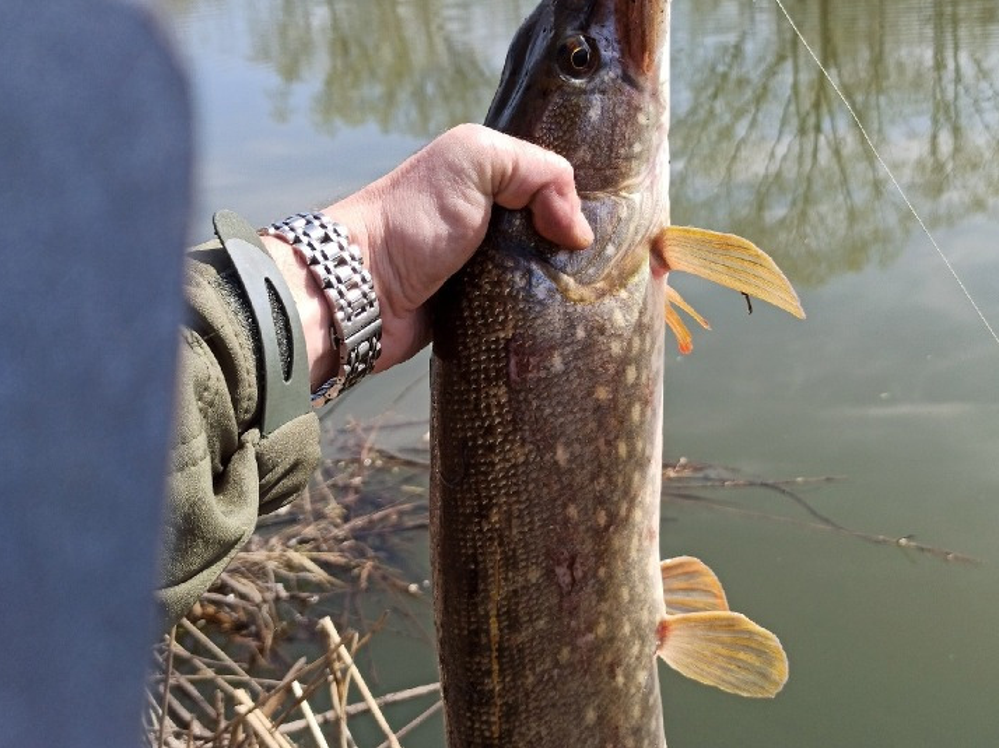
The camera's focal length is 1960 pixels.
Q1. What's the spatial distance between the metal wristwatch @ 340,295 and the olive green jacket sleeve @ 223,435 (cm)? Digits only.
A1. 6.8

